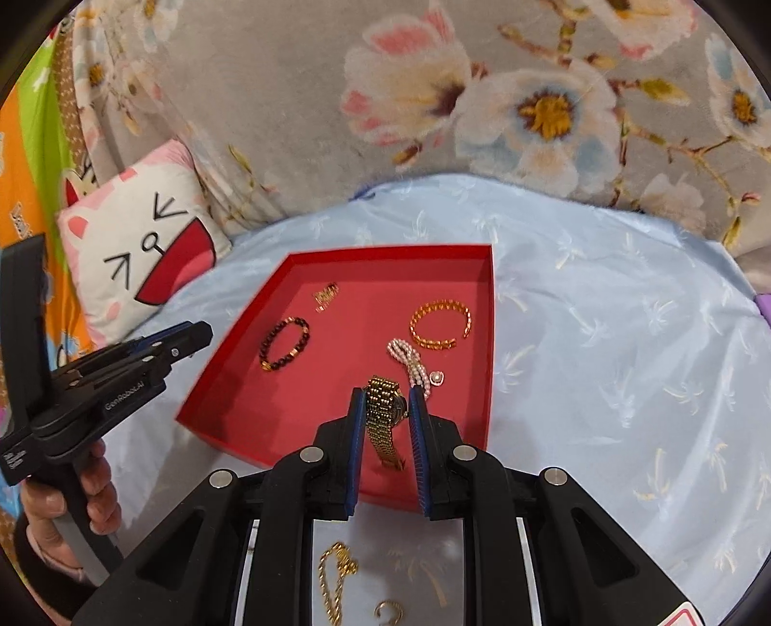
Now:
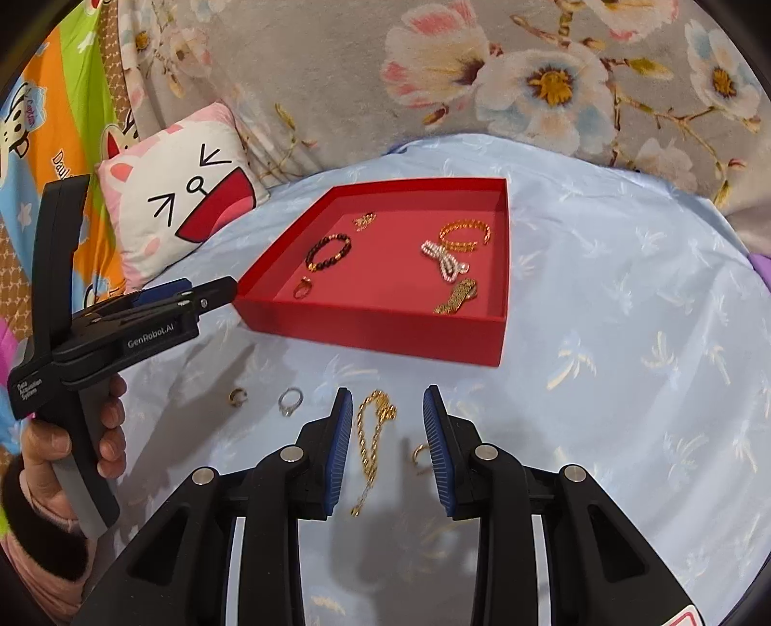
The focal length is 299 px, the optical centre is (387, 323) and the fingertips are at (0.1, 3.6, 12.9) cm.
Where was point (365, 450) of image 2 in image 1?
[329, 600]
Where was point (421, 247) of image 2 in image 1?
[388, 347]
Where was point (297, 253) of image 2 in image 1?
[251, 342]
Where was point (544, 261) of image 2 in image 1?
[535, 361]
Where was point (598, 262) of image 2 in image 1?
[598, 352]
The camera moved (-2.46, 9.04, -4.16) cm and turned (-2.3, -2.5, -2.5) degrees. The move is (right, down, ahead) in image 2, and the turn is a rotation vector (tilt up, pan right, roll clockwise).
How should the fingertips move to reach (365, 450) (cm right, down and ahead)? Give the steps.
Same point in image 1: (329, 600)
Lens distortion: too large to triangulate
Depth by eye ≈ 17.7 cm
Right of the camera ≈ -1.4 cm
Down from the camera ≈ 8.0 cm
Offset = (right, down, depth) - fingertips = (-1.4, 8.0, 17.7) - (0.1, 3.6, 12.9) = (-1.5, 4.4, 4.8) cm
Would closing now pinch that exact spot? no
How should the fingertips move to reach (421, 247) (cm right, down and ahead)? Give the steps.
Same point in image 1: (388, 347)
Lens distortion: small
With the camera's turn undone = (388, 347) rotated by (2.3, 2.5, 2.5) degrees = (400, 335)
Parallax in y = 335 - 247 = 88 px
Pixels from centre = 335 - 323 = 12 px
Depth = (focal length · move down - pixels from centre · move ahead) / parallax = (299 · 9.04 - 12 · (-4.16)) / 88 = (2702.96 - (-49.92)) / 88 = 2752.88 / 88 = 31.3 cm
Right of the camera ≈ 3.7 cm
Down from the camera ≈ -8.2 cm
Offset = (right, down, depth) - fingertips = (3.7, -8.2, 31.3) - (0.1, 3.6, 12.9) = (3.6, -11.8, 18.4) cm
Would closing now pinch that exact spot? no
